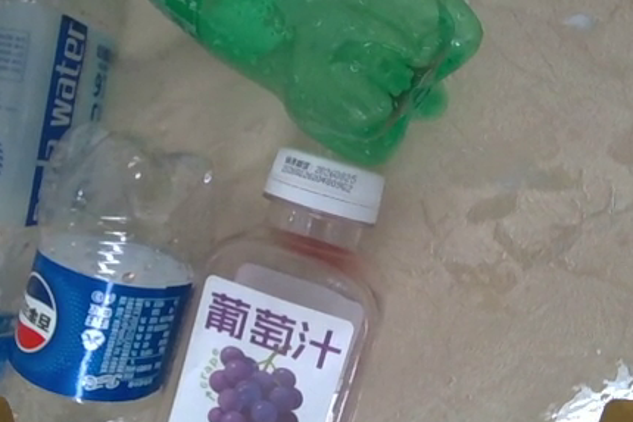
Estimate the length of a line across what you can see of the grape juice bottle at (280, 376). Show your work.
Physical span ≈ 6.2 cm
Endpoints: (181, 346), (356, 399)
Span in pixels = sqrt((356 - 181)^2 + (399 - 346)^2) = 183 px
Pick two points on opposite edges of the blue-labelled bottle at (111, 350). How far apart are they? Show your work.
Physical span ≈ 5.1 cm
Endpoints: (18, 328), (166, 363)
Span in pixels = sqrt((166 - 18)^2 + (363 - 328)^2) = 152 px
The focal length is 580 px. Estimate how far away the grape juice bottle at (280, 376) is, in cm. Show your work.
Depth = focal length * physical span / span in pixels = 580 * 6.2 / 183 = 19.7 cm
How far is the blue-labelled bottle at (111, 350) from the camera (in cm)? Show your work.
Depth = focal length * physical span / span in pixels = 580 * 5.1 / 152 = 19.5 cm
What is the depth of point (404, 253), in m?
0.224
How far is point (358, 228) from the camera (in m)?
0.196
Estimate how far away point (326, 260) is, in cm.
19.3
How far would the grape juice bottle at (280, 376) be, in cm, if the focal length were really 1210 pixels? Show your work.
Depth = focal length * physical span / span in pixels = 1210 * 6.2 / 183 = 41.0 cm
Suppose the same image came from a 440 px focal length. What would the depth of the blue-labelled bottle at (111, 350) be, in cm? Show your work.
Depth = focal length * physical span / span in pixels = 440 * 5.1 / 152 = 14.8 cm
